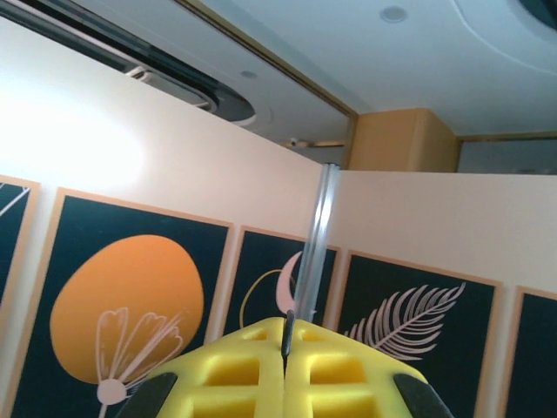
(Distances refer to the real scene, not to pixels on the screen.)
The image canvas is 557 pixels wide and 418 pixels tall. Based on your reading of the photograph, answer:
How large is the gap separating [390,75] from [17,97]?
2.58 meters

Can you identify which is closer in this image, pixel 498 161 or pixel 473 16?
pixel 473 16

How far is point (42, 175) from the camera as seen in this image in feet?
1.57

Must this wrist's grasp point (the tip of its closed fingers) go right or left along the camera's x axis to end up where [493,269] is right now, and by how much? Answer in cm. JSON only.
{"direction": "right", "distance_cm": 39.3}

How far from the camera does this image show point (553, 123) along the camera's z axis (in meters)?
2.82

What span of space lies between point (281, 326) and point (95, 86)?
55.2 cm

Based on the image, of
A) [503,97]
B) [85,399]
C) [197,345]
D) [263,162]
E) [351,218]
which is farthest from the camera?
[503,97]

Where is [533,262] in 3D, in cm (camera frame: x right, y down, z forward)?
(44.0, 8.8, 58.3)

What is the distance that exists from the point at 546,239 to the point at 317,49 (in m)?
2.21

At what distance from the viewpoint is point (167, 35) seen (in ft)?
8.44

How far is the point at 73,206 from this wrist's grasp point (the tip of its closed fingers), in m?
0.52

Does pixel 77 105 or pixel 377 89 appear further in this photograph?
pixel 377 89

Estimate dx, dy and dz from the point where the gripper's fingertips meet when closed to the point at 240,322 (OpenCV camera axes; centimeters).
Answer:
(-8.2, 21.4, 67.2)

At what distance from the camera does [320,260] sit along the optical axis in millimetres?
882

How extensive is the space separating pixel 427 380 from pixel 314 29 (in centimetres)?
214.9

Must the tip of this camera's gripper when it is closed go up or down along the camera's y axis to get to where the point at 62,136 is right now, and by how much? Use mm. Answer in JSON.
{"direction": "up", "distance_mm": 141}

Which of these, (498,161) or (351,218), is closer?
(351,218)

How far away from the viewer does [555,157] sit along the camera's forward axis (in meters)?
2.95

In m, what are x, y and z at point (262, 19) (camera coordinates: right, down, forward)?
(-0.094, -1.240, 2.216)

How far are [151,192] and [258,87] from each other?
2.80m

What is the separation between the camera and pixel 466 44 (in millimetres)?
2065

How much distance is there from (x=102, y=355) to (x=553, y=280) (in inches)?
29.66

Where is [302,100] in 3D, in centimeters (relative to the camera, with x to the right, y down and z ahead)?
(24.2, -104.3, 325.3)

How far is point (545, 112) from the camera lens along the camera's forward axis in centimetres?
267.1

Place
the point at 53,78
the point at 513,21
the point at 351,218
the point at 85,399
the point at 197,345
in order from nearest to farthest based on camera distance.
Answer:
the point at 53,78 → the point at 85,399 → the point at 197,345 → the point at 351,218 → the point at 513,21

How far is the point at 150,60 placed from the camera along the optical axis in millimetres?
3062

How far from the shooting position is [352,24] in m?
2.10
